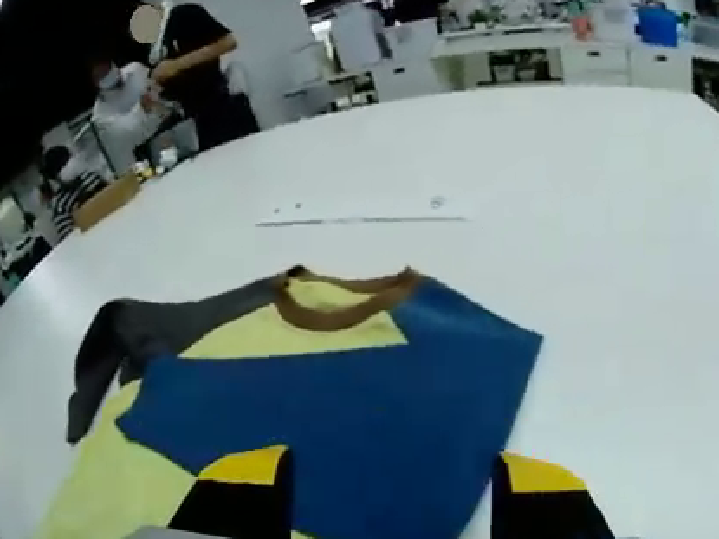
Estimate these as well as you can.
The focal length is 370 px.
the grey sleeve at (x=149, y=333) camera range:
34.6 centimeters
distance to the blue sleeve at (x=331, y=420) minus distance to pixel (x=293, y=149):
-58.2 centimeters
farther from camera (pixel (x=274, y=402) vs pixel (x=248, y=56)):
pixel (x=248, y=56)
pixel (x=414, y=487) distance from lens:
15.4 centimeters
